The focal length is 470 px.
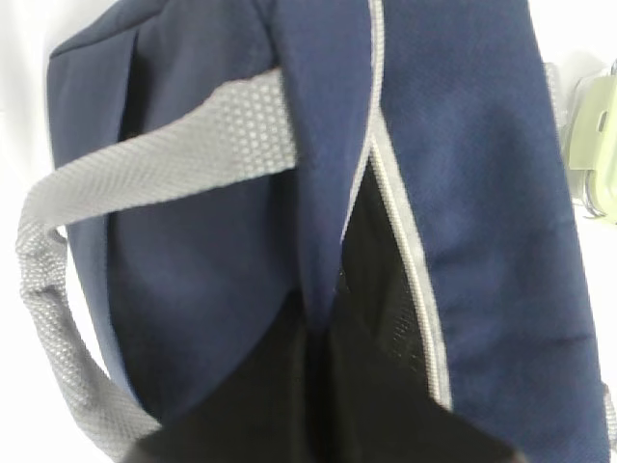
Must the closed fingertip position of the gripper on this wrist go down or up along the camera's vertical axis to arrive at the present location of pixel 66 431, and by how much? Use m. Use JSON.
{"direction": "down", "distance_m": 0.098}

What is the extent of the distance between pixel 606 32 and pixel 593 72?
0.047 metres

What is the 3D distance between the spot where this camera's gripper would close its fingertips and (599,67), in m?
0.479

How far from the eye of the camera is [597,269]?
1.551ft

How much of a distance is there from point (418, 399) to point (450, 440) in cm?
1.2

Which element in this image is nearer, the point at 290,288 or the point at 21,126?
the point at 290,288

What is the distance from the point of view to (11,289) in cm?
27.2

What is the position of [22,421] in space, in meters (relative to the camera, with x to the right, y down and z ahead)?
(-0.166, 0.119, 0.278)

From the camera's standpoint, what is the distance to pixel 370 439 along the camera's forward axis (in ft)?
0.196

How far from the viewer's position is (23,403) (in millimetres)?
278

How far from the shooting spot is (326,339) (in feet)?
0.317

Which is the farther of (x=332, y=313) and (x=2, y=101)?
(x=2, y=101)

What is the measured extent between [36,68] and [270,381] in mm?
273

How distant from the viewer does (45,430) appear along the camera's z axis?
0.929ft

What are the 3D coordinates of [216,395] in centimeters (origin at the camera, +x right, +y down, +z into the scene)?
(-1.4, 2.7, 7.1)

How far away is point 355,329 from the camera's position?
0.097 meters

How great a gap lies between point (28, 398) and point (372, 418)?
0.935 ft

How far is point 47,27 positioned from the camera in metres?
0.276

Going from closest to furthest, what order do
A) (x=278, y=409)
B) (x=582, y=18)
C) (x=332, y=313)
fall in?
(x=278, y=409), (x=332, y=313), (x=582, y=18)

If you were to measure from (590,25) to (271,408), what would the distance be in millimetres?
524

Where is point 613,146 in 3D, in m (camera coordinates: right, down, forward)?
(0.262, -0.060, 0.411)

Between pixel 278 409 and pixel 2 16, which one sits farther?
pixel 2 16

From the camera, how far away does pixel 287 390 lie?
0.074 m

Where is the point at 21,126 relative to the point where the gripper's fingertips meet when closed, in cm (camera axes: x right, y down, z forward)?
(-16.5, -8.2, 15.2)

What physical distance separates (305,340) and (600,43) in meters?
0.507

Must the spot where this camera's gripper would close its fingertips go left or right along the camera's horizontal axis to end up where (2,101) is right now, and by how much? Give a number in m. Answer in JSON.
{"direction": "left", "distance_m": 0.172}

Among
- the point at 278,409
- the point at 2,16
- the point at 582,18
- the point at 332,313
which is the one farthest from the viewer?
the point at 582,18
